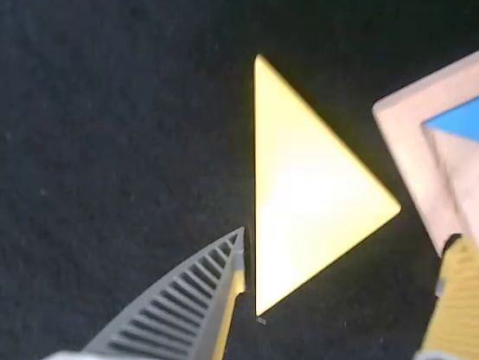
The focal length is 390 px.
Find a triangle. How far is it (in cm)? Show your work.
Position in the image: (320, 202)
Endpoints: (255, 185), (381, 184)
Apparent span = √((381 - 255)² + (185 - 184)²) = 126 px
True span ≈ 4.1 cm
Distance = focal length · true span / apparent span = 390 · 4.1 / 126 = 12.7 cm
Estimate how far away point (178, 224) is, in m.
0.143
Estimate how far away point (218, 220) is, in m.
0.142
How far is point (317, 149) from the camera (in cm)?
12.3
